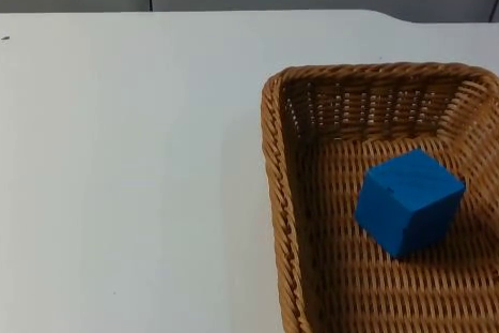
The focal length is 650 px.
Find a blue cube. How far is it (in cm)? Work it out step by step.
Location: (410, 197)
Opposite edges: (374, 167), (443, 236)
Apparent size = √((443 - 374)² + (236 - 167)²) = 98 px
Actual size ≈ 7.5 cm
Distance = focal length × actual size / apparent size = 650 × 7.5 / 98 = 49.7 cm
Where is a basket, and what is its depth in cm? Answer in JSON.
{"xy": [375, 320], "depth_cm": 45.8}
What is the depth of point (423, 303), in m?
0.466
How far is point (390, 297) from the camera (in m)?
0.470
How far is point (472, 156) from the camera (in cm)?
54.7
